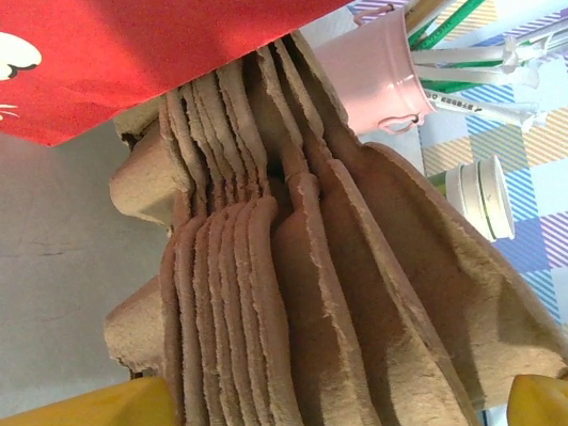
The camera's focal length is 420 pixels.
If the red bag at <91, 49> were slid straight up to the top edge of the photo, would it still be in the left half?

yes

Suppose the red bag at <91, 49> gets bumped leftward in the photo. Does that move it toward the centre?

no

